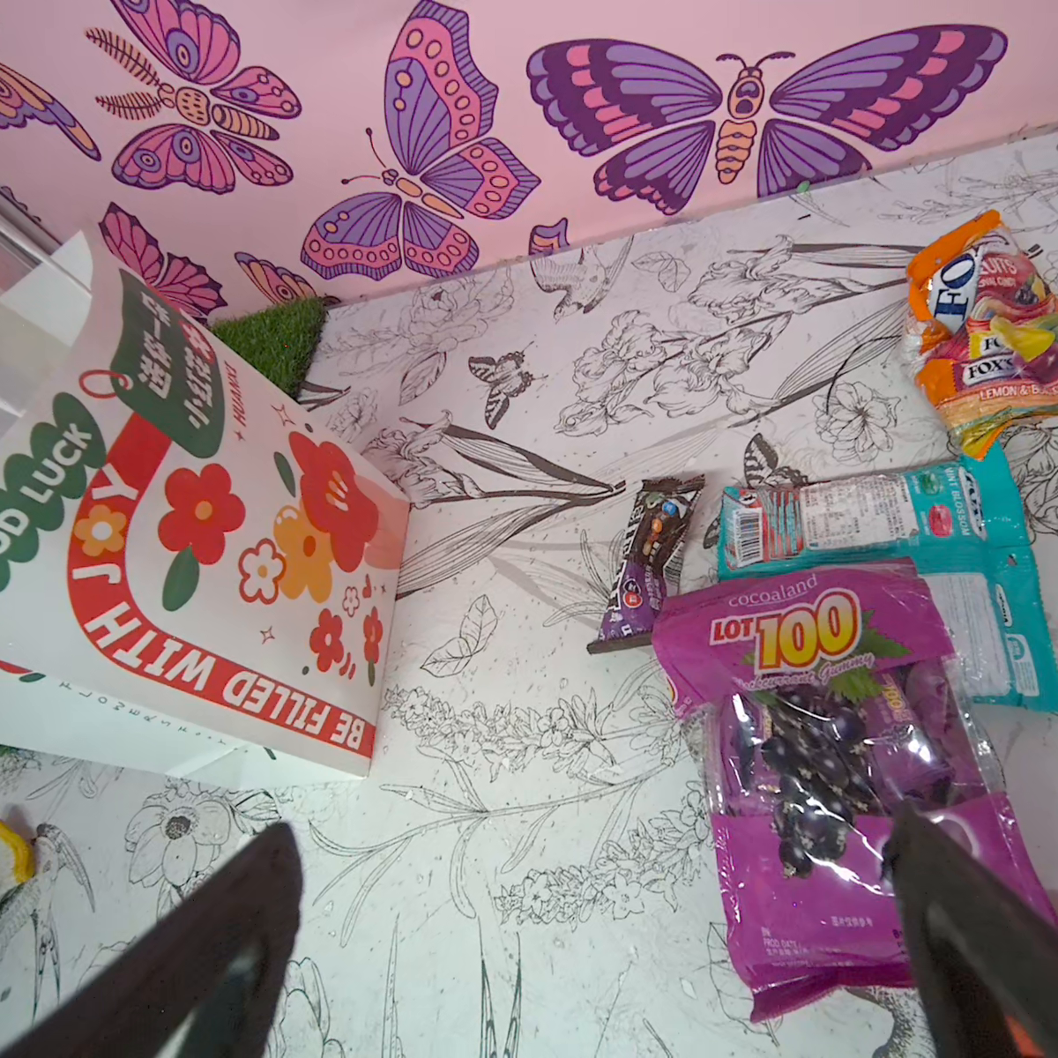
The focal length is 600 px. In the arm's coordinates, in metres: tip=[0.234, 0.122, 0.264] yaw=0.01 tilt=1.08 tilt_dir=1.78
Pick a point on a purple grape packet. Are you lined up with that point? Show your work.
Purple grape packet: pixel (811, 659)
Going straight down, the gripper lands at: (764, 909)
Offset right in the picture ≈ 0.038 m
Offset up in the picture ≈ 0.087 m
Picture right, in the arm's axes = (cos(yaw), sin(yaw)) = (cos(0.01), sin(0.01)) = (1.000, 0.010)
Picture up, in the arm's axes = (-sin(yaw), cos(yaw)) = (-0.010, 1.000)
Move = offset right × picture right + offset up × picture up = 0.038 × (1.000, 0.010) + 0.087 × (-0.010, 1.000) = (0.037, 0.087) m
Target = tip + move = (0.234, 0.122) + (0.037, 0.087) = (0.271, 0.209) m
Distance to move = √(0.037² + 0.087²) = 0.095 m
Lined up (within 0.02 m)? 0.095 ≥ 0.02, so no
